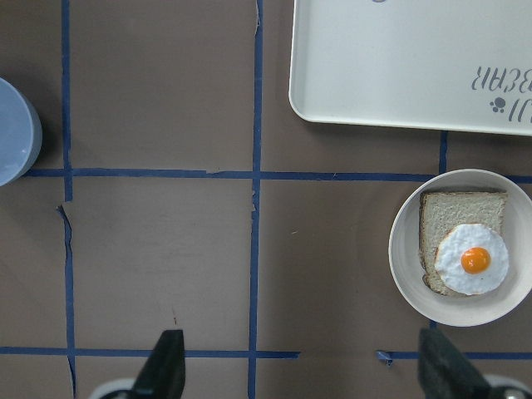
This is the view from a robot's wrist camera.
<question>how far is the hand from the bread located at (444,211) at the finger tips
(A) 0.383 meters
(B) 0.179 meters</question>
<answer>A</answer>
